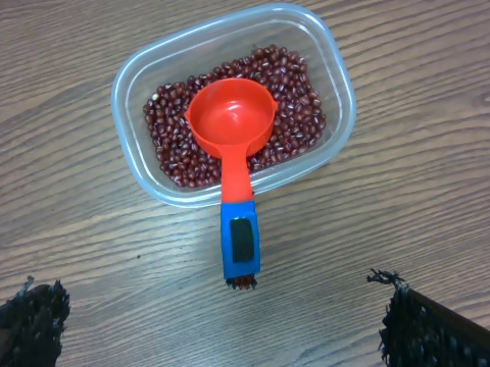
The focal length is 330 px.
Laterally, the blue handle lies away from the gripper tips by 6 mm to the right.
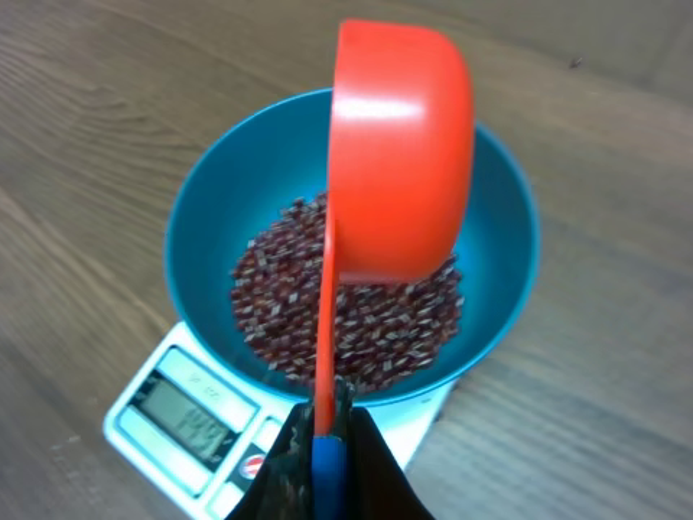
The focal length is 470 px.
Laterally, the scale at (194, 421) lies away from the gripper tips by 82 mm to the left.
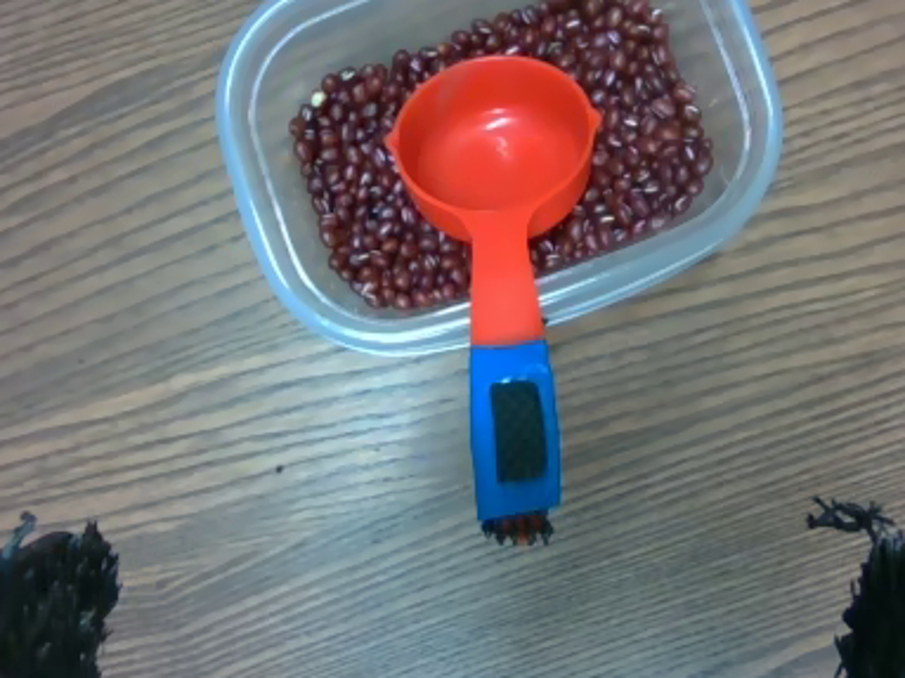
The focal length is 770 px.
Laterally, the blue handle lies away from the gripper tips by 6 mm to the right.
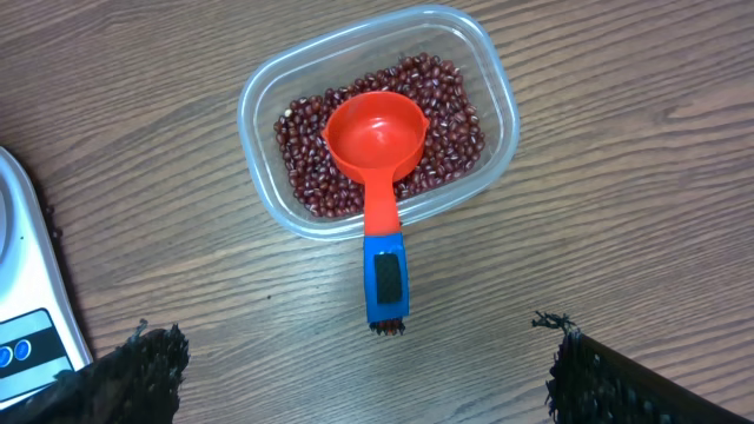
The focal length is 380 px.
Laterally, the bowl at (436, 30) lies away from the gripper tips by 37 mm to the right.
